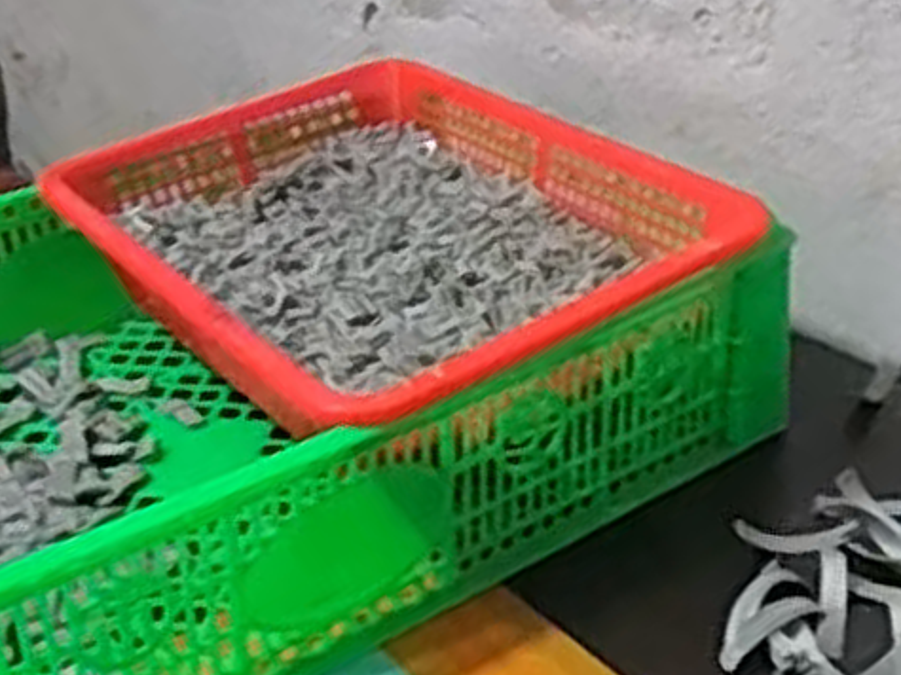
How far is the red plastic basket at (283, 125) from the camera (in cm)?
66.1
